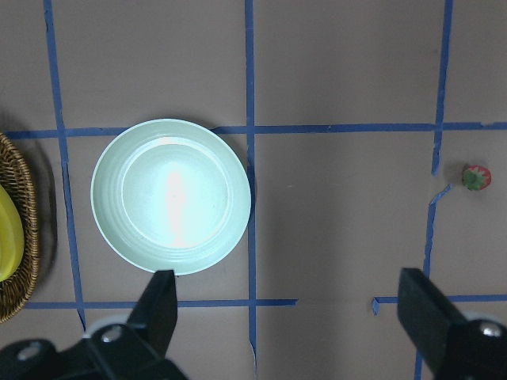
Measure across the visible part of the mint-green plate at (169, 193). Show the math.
Actual size: about 19.6 cm
Edge pixels: (91, 187), (249, 205)
Apparent size = sqrt((249 - 91)^2 + (205 - 187)^2) = 159 px
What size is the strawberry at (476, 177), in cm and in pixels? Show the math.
Actual size: about 3.1 cm
Edge pixels: (476, 165), (476, 190)
Apparent size = 190 - 165 = 25 px
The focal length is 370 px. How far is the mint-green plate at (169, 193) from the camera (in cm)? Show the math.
Distance = focal length * actual size / apparent size = 370 * 19.6 / 159 = 45.6 cm
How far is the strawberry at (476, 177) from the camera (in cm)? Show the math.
Distance = focal length * actual size / apparent size = 370 * 3.1 / 25 = 45.9 cm
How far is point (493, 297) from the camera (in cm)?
51.6
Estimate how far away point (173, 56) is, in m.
0.448
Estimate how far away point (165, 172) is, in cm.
47.0
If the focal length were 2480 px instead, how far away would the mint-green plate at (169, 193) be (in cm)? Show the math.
Distance = focal length * actual size / apparent size = 2480 * 19.6 / 159 = 305.7 cm
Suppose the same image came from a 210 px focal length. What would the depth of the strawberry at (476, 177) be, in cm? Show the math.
Distance = focal length * actual size / apparent size = 210 * 3.1 / 25 = 26.0 cm
